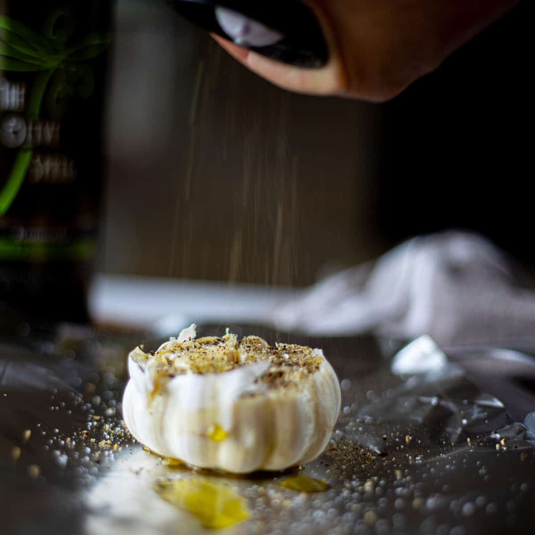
Looking at this picture, how long is the cut top of garlic near column 229, row 358 in mm?
Answer:
50 mm.
Work out how long the head of garlic near column 232, row 401 is. Give it in mm.
Answer:
53 mm.
For this image, determine the depth of the head of garlic near column 232, row 401. Give it in mm.
Answer:
232 mm.
Report the depth value at the cut top of garlic near column 229, row 358. Give it in mm.
Answer:
251 mm.
